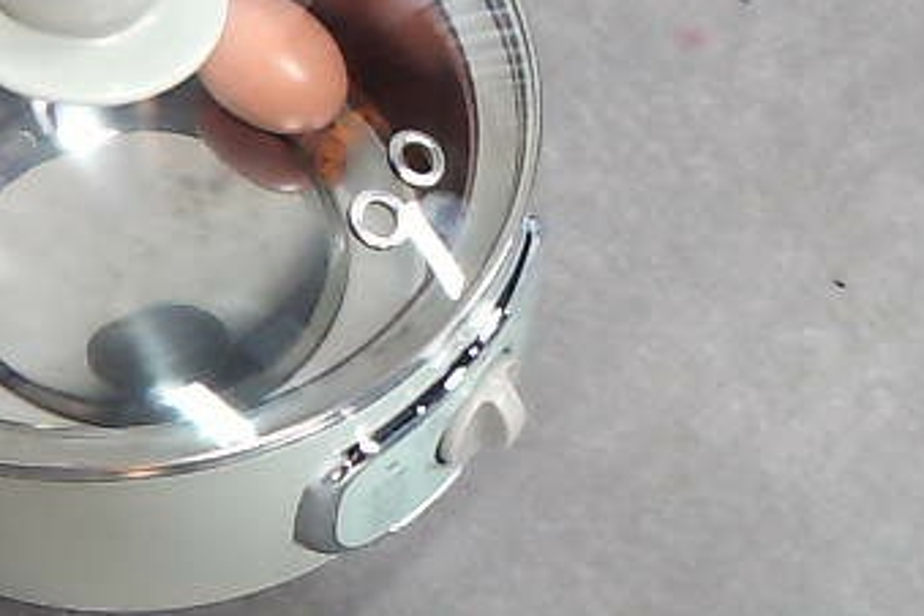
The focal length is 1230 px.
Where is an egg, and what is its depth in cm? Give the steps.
Position in the image: (276, 66)
Edge pixels: (256, 127), (302, 10)
Size in pixels = √((302 - 256)² + (127 - 10)²) = 126 px
Real size ≈ 4.2 cm
Depth = focal length · real size / size in pixels = 1230 · 4.2 / 126 = 41.0 cm
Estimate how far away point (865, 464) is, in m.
0.49
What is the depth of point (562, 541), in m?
0.46
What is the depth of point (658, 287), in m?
0.51
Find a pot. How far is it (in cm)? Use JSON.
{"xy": [99, 344], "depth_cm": 43.0}
